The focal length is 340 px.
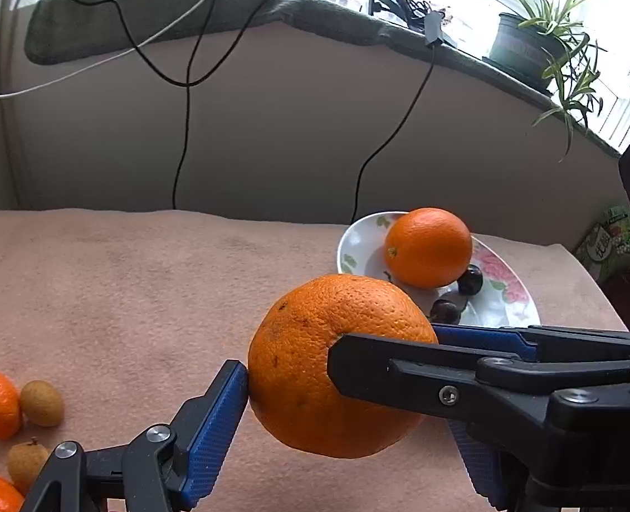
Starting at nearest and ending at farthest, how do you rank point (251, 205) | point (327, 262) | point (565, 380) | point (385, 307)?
point (565, 380) → point (385, 307) → point (327, 262) → point (251, 205)

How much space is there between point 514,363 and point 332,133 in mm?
378

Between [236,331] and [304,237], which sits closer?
[236,331]

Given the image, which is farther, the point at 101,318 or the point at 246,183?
the point at 246,183

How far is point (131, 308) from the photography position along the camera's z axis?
19.8cm

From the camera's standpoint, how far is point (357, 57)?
34.1 cm

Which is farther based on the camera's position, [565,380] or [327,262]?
[327,262]

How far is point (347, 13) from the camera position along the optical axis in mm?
309

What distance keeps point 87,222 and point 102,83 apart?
0.18 m

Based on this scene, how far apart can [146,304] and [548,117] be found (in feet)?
1.98

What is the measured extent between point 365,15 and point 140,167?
31.6 cm

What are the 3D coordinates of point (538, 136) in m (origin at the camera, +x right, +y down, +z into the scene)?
(0.365, -0.207, 0.457)

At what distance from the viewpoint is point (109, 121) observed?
32.3cm

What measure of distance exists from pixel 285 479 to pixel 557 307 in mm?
339

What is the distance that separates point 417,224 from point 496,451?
0.646 feet

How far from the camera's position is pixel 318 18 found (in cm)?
30.5

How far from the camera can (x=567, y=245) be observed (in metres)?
0.70

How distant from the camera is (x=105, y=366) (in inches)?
6.50

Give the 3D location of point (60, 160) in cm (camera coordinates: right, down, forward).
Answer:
(-32.5, -12.5, 33.5)

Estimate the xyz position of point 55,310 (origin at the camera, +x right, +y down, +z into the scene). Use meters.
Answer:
(-0.174, 0.032, 0.179)

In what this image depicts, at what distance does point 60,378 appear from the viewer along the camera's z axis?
149 mm

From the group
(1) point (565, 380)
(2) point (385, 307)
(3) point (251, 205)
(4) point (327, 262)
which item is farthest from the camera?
(3) point (251, 205)

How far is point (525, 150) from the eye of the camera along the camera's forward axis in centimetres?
47.3
